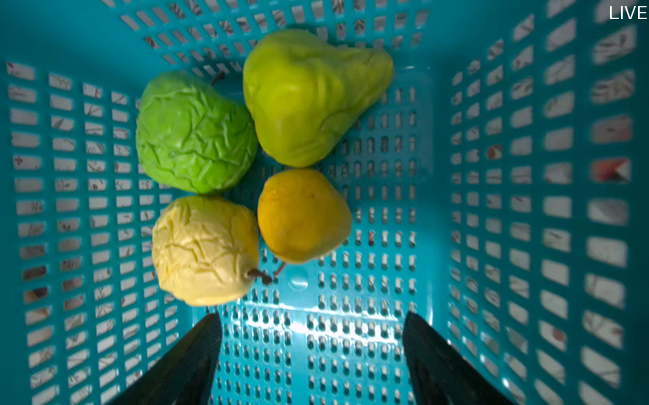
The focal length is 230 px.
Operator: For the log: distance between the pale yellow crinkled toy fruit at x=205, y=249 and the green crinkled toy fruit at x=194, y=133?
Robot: My estimate is 5.6cm.
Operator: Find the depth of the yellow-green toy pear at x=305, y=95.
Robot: Depth: 10.1cm.
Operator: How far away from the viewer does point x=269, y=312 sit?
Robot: The camera is 18.2cm from point x=269, y=312.
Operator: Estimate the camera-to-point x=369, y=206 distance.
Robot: Somewhere near 16.0cm.
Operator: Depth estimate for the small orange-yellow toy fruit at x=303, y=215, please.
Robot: Estimated at 12.0cm.
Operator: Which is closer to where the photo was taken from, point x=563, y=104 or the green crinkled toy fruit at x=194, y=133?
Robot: Should be point x=563, y=104.
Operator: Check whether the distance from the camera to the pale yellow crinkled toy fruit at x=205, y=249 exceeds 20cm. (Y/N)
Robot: N
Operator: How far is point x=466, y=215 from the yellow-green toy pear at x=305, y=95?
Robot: 10.5cm or so.
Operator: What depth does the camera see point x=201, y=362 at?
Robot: Close to 7.4cm.
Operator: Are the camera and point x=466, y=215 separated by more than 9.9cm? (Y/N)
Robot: Y
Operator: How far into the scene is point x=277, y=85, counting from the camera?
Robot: 10.1cm, roughly.
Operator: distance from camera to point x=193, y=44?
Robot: About 14.1cm from the camera.
